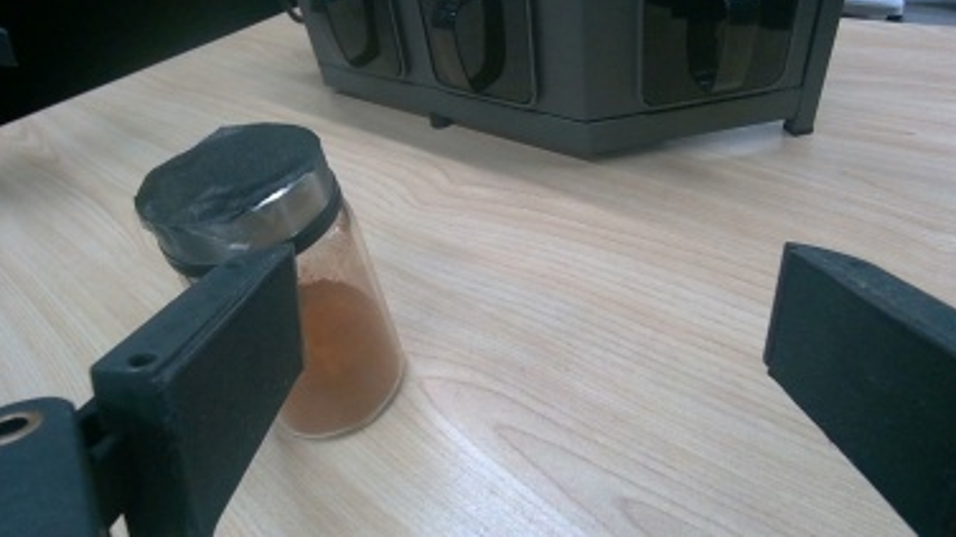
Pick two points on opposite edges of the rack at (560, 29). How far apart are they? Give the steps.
Physical size ≈ 35.9 cm
Edges: (311, 41), (832, 41)
Size in pixels = 832 − 311 = 521 px
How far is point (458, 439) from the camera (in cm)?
20.3
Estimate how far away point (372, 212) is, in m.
0.329
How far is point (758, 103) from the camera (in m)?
0.318
